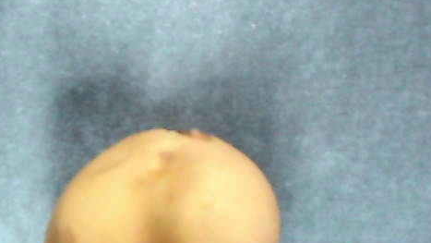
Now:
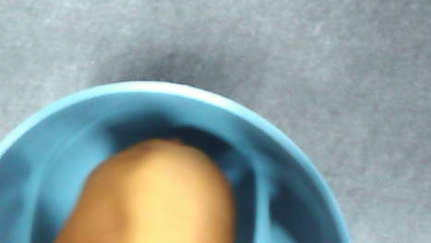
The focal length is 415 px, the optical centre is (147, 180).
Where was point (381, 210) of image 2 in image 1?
out of view
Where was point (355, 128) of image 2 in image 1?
out of view
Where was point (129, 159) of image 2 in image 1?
moved
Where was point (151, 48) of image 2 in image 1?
out of view
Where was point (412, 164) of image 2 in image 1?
out of view
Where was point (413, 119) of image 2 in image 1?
out of view
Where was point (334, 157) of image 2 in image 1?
out of view
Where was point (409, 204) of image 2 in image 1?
out of view
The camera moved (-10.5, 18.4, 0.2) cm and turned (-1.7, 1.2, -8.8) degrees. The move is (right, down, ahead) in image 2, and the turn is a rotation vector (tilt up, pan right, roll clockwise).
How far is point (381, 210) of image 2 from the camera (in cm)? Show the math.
Same point in image 1: out of view, so can't triangulate
Estimated depth ~ 16.8 cm
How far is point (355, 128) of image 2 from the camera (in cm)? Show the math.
Same point in image 1: out of view, so can't triangulate
Estimated depth ~ 16.6 cm
